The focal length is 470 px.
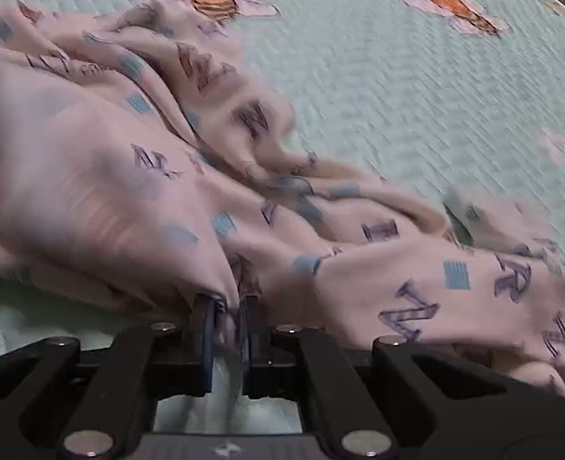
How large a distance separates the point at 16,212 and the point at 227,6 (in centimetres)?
30.6

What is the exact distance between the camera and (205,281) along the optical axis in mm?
132

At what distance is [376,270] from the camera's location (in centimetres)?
14.9

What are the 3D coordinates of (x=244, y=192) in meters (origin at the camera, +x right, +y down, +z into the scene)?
(-0.014, -0.014, 0.172)

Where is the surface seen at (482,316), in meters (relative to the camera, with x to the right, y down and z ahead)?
(0.070, 0.031, 0.152)

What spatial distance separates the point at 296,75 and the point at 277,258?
0.653 feet

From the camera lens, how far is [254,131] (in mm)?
205

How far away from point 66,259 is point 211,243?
0.155 feet

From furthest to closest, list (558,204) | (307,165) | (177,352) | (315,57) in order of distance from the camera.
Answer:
(315,57) → (558,204) → (307,165) → (177,352)

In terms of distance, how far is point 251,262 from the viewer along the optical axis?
16.0cm

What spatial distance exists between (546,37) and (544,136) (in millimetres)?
320

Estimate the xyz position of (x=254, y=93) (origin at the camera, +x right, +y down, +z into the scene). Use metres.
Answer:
(-0.012, -0.062, 0.208)

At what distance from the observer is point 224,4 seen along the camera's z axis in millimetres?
376

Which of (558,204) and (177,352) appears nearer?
(177,352)

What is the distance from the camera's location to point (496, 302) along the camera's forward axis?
15.6cm

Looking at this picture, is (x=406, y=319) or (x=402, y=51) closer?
(x=406, y=319)

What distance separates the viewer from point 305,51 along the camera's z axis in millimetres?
350

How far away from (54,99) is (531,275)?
18.9 centimetres

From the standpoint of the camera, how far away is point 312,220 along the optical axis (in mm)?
175

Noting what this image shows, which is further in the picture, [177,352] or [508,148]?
[508,148]

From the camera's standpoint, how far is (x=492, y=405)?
0.218ft

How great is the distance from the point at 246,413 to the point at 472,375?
0.106m

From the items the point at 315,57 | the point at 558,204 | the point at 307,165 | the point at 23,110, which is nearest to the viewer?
the point at 23,110
